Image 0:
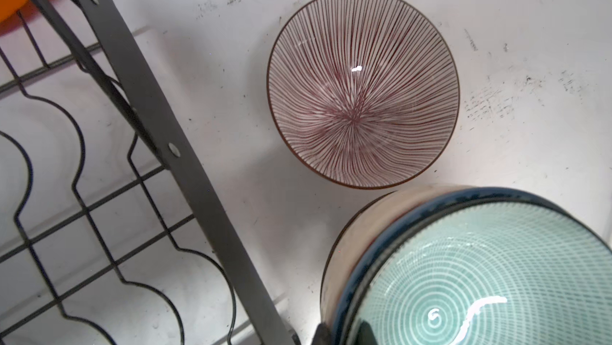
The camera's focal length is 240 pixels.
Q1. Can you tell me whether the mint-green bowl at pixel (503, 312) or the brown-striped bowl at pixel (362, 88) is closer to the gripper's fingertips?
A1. mint-green bowl

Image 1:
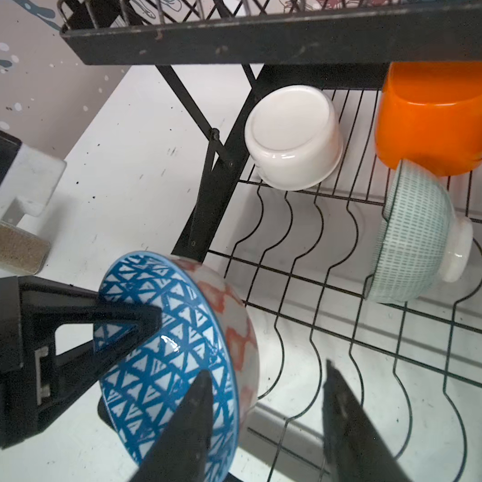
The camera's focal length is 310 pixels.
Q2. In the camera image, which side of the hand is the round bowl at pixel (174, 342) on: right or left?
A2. left

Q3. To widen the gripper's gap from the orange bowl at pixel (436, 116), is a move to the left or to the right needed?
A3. left

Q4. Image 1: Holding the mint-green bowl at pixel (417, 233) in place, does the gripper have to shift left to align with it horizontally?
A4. no

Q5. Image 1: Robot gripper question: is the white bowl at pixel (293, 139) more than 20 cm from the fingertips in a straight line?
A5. yes

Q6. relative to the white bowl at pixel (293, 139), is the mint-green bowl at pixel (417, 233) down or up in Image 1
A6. down

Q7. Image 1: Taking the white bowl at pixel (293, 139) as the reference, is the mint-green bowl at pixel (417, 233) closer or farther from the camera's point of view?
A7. closer

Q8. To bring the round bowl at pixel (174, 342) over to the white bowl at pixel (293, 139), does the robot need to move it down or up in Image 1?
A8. up

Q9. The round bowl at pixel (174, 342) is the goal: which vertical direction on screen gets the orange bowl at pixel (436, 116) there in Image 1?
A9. down

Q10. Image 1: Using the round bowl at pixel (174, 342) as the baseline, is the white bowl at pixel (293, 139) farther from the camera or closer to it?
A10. farther

